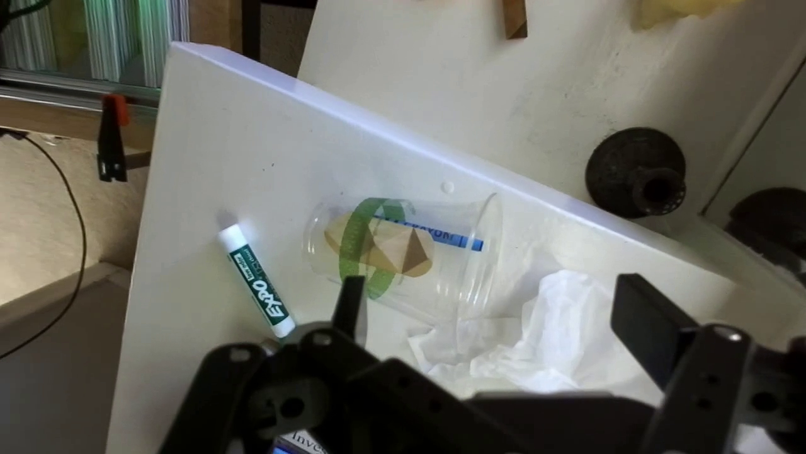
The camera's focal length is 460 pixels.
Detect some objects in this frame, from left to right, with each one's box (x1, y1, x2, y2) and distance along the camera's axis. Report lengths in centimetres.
black clamp: [96, 94, 151, 182]; 56.6 cm
green Expo marker: [218, 224, 296, 339]; 35.1 cm
clear plastic cup: [304, 194, 502, 324]; 30.8 cm
crumpled white tissue: [409, 270, 617, 397]; 30.1 cm

